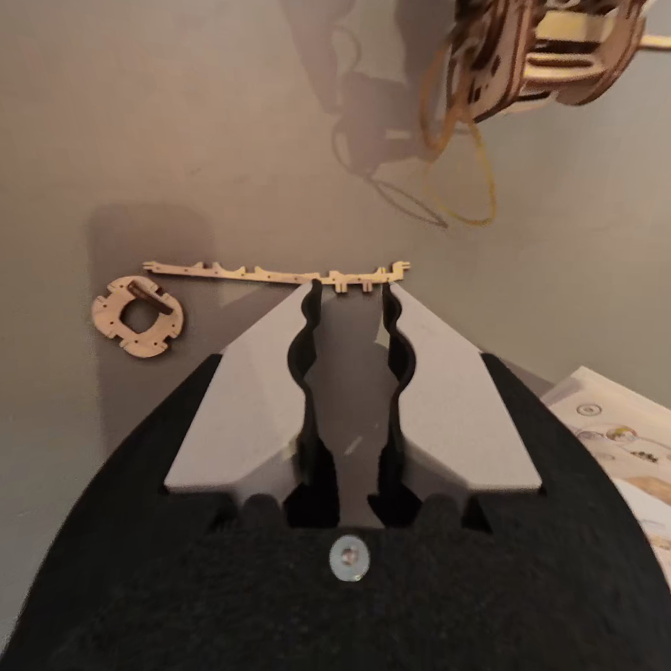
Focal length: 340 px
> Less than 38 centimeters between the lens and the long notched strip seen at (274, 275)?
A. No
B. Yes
B
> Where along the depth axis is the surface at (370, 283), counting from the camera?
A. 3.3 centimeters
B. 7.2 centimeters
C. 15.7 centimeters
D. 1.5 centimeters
C
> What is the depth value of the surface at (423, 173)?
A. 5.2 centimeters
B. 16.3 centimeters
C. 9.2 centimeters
B
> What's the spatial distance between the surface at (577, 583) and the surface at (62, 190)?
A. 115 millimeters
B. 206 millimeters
B
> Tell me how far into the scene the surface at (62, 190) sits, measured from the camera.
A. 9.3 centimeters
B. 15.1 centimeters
B
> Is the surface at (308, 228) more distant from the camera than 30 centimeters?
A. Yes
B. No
B
